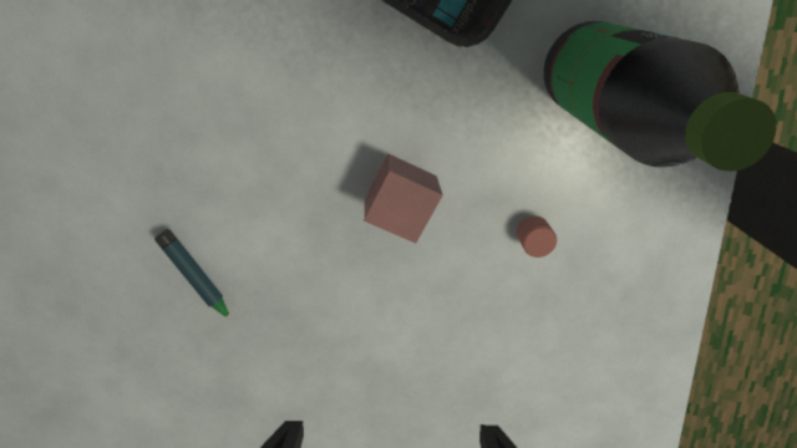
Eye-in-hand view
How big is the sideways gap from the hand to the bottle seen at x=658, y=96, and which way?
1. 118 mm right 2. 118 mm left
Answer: 1
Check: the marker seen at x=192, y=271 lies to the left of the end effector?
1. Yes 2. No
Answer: 1
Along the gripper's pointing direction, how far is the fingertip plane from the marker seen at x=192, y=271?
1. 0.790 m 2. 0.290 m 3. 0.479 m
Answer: 2
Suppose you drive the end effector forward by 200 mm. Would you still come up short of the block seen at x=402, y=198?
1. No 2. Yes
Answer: 2
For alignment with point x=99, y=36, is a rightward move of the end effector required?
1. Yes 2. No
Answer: 2
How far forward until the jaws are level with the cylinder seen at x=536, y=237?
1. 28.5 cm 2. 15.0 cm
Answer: 1
